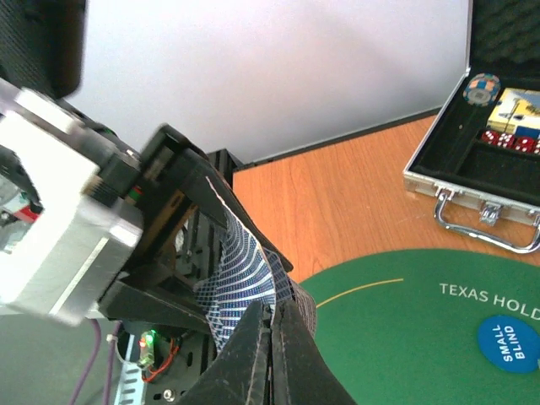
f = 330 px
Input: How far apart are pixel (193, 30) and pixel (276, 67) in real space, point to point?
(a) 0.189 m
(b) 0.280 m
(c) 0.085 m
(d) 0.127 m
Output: (d) 0.127 m
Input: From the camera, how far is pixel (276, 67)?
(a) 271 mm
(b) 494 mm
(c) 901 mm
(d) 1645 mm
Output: (b) 494 mm
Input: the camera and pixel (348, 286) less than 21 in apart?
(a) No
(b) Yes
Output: (b) Yes
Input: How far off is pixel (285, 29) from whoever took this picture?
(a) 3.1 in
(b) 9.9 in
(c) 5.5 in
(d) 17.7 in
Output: (d) 17.7 in
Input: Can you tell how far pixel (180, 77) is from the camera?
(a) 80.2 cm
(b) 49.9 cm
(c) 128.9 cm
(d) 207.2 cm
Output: (b) 49.9 cm
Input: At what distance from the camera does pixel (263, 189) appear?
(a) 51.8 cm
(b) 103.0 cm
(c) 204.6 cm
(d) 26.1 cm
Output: (a) 51.8 cm
